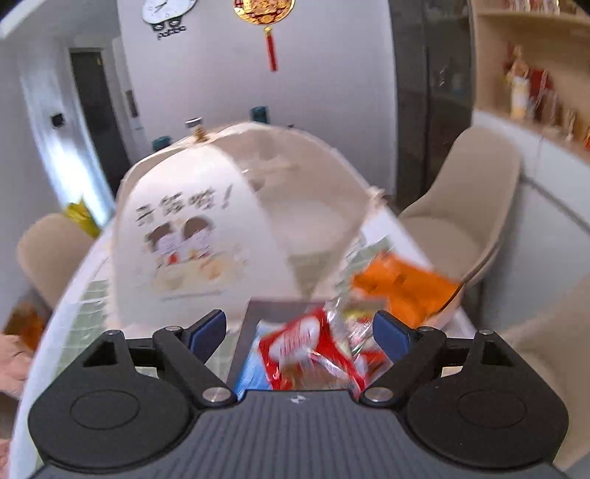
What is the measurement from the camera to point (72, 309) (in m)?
0.483

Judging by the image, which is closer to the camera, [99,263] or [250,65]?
[99,263]

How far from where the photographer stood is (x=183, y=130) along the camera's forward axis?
1686 millimetres

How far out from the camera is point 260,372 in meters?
0.288

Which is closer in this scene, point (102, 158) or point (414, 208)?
point (414, 208)

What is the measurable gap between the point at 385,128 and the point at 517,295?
4.756 feet

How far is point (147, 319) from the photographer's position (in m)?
0.416

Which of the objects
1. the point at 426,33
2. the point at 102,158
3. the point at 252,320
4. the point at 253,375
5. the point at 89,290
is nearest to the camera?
the point at 253,375

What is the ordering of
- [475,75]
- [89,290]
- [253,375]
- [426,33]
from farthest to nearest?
[426,33]
[475,75]
[89,290]
[253,375]

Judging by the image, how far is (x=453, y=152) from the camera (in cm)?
99.2

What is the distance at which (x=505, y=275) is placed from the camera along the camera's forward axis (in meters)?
0.930

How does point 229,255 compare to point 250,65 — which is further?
point 250,65

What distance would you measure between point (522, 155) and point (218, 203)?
103.4cm

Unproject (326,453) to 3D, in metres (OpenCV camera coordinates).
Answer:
(0.006, 0.038, 0.038)

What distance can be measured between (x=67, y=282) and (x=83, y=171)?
7.216 feet

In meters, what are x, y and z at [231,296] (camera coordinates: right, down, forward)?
(-0.098, 0.086, 0.409)

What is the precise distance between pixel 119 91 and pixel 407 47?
376.2cm

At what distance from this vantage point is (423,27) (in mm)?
1054

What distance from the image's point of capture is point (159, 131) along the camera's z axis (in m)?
1.665

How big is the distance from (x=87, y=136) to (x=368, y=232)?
3242 mm

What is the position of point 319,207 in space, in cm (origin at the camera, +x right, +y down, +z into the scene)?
(4.8, -6.4, 54.8)

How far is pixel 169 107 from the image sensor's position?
1.575 metres

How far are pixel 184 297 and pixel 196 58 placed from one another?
1.679 meters
